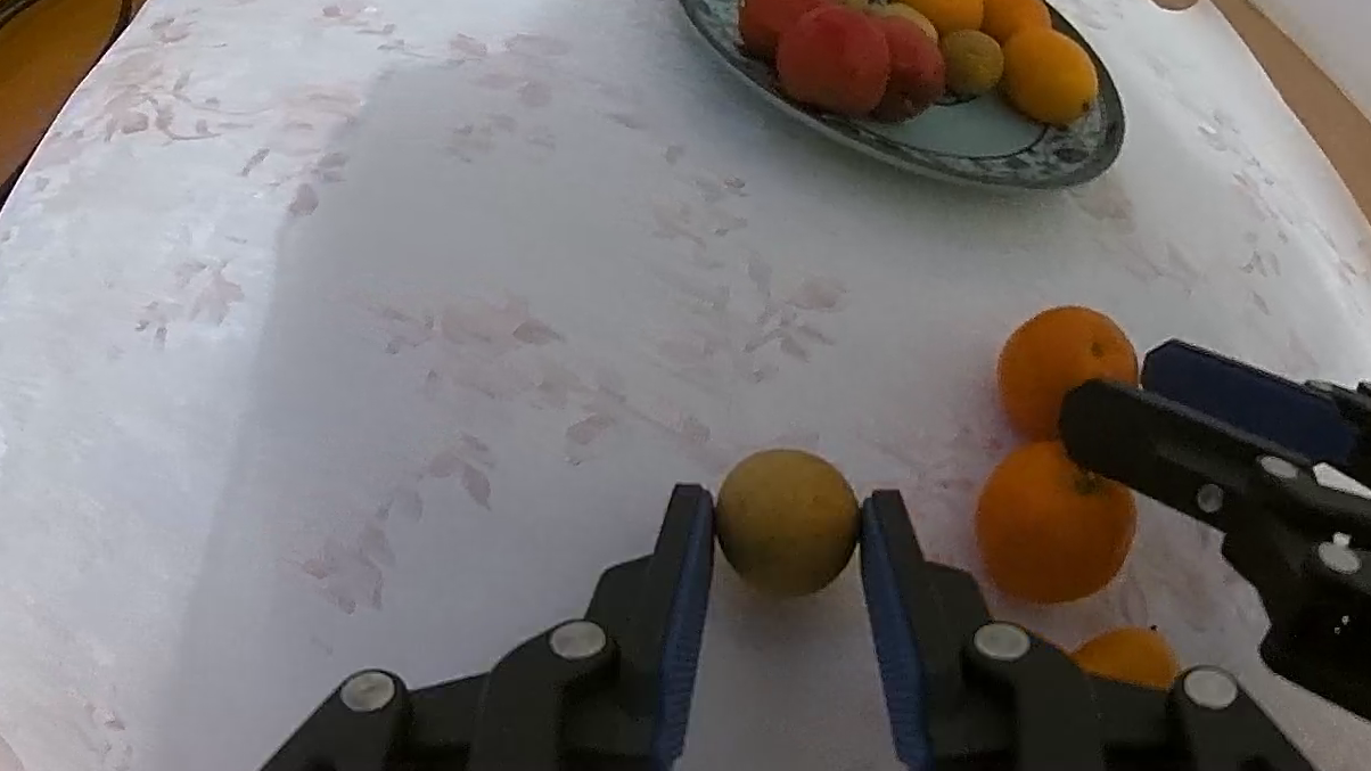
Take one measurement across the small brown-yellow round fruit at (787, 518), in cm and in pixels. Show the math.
Real span ≈ 2.6 cm
Endpoints: (787, 450), (787, 597)
Span in the image = 597 − 450 = 147 px
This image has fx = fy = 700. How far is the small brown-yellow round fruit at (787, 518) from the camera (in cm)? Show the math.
Depth = focal length × real span / span in the image = 700 × 2.6 / 147 = 12.4 cm
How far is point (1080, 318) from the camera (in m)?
0.152
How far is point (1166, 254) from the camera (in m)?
0.227
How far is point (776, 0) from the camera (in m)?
0.193
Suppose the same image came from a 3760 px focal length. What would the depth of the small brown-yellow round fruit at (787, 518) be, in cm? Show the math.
Depth = focal length × real span / span in the image = 3760 × 2.6 / 147 = 66.5 cm
